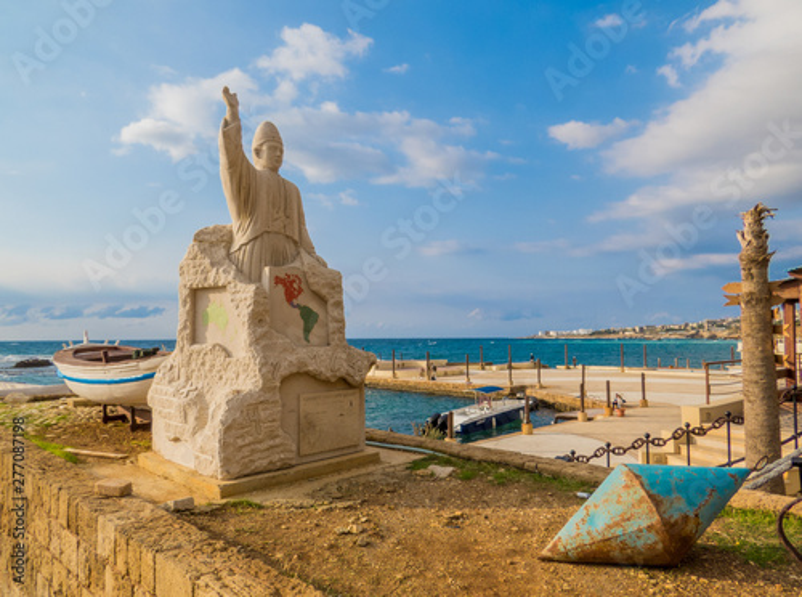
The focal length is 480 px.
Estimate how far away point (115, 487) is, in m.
4.34
